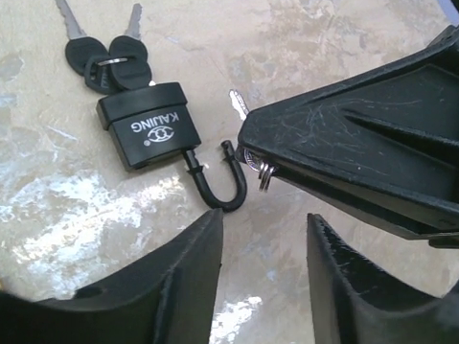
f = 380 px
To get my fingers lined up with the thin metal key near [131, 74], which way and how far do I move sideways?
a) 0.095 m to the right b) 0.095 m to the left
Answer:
b
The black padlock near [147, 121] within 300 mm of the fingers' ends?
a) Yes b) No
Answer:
a
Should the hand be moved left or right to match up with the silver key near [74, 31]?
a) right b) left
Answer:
b
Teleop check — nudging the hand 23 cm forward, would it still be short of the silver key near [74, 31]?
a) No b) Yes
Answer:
a
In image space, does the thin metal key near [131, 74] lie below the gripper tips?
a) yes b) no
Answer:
b
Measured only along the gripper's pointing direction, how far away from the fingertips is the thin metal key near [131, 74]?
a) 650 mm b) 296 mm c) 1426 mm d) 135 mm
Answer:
d
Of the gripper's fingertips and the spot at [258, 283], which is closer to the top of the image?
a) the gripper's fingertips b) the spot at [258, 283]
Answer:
a
